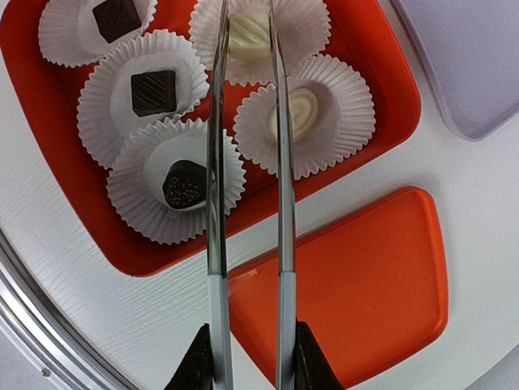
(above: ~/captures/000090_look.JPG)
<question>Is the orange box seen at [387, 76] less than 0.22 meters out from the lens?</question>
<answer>Yes.</answer>
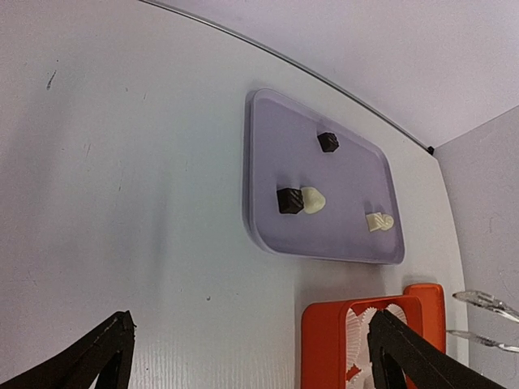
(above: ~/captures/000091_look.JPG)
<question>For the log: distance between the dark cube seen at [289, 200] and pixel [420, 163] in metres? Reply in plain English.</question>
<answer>Going straight from the dark cube seen at [289, 200] to pixel [420, 163] covers 0.535 meters.</answer>
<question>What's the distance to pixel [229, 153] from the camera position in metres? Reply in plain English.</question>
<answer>Looking through the camera, pixel [229, 153] is about 0.298 meters away.</answer>
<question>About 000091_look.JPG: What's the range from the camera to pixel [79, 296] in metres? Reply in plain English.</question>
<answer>Measured from the camera, pixel [79, 296] is 0.171 meters away.</answer>
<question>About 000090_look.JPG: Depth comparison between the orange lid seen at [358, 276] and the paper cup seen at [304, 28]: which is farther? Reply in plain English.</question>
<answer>Checking the orange lid seen at [358, 276] against the paper cup seen at [304, 28], the farther from the camera turns out to be the orange lid.</answer>
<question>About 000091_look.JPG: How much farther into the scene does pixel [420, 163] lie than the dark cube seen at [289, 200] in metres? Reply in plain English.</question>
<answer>Pixel [420, 163] is more remote from the camera than the dark cube seen at [289, 200] by 0.337 meters.</answer>
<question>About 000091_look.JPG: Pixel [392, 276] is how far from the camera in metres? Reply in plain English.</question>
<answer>From the lens, pixel [392, 276] is about 0.393 meters away.</answer>
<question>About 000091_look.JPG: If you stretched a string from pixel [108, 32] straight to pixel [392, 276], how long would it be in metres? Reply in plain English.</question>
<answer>distance from pixel [108, 32] to pixel [392, 276] is roughly 0.534 meters</answer>
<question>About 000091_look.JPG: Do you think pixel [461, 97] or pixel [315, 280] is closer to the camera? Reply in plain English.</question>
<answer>The nearer to the camera, of pixel [461, 97] and pixel [315, 280], is pixel [315, 280].</answer>
